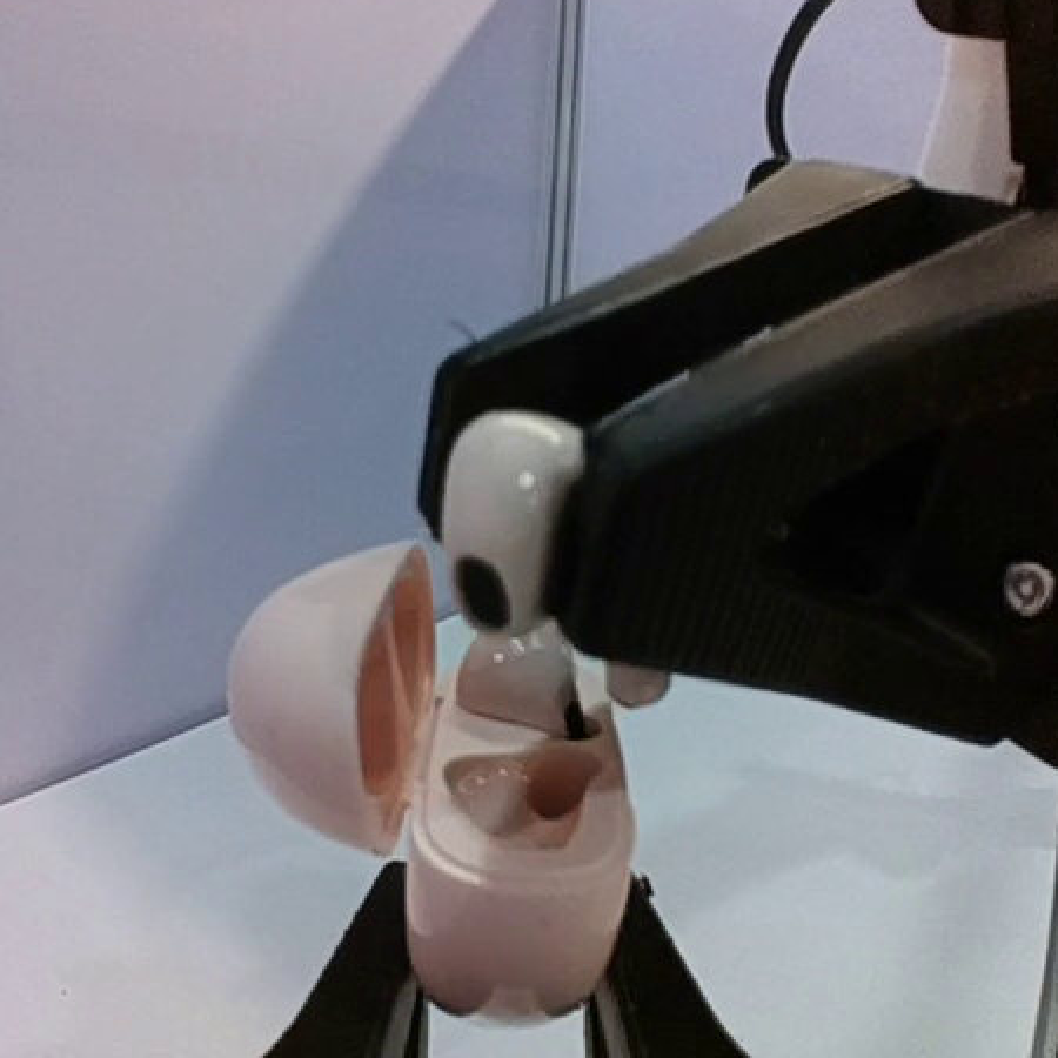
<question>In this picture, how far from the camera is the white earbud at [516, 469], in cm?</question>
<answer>about 5.5 centimeters</answer>
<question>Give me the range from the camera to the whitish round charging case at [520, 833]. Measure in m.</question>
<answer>about 0.065 meters</answer>
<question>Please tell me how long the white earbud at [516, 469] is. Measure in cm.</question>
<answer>about 1.6 centimeters</answer>
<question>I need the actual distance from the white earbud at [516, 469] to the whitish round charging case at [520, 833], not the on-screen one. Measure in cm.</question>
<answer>about 3.3 centimeters</answer>
